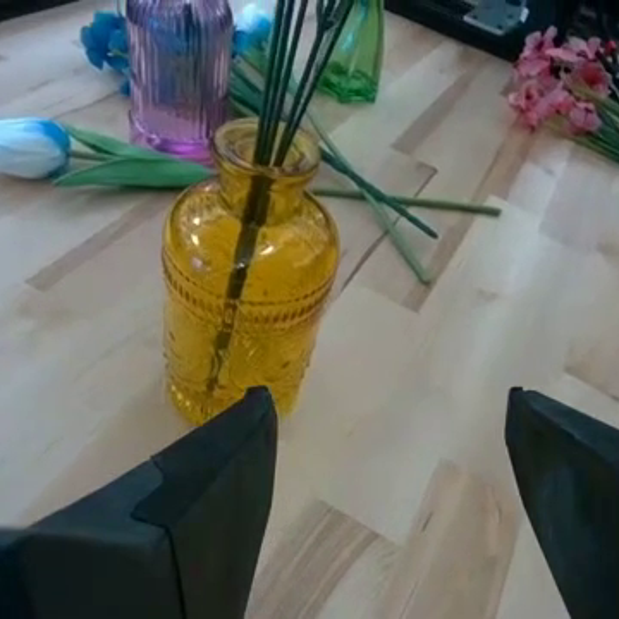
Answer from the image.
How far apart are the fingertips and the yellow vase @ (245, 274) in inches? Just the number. 4
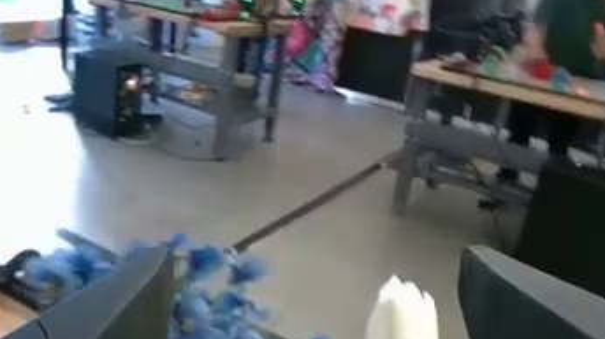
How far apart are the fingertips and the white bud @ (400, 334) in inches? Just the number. 7
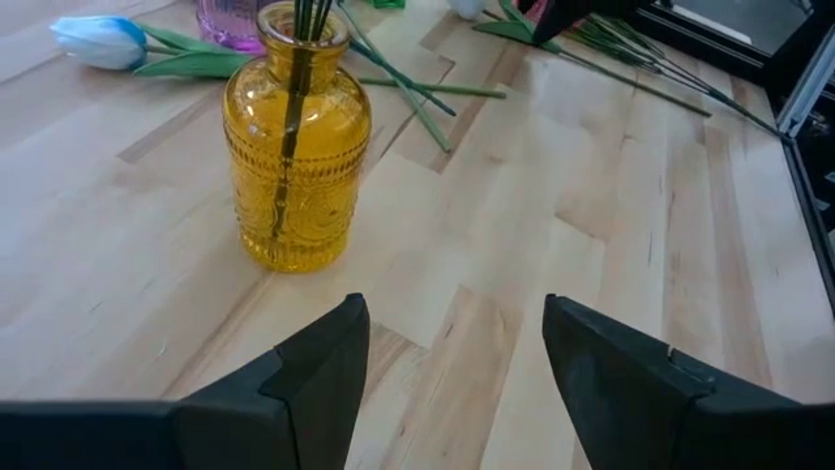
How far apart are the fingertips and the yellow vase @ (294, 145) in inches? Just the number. 4
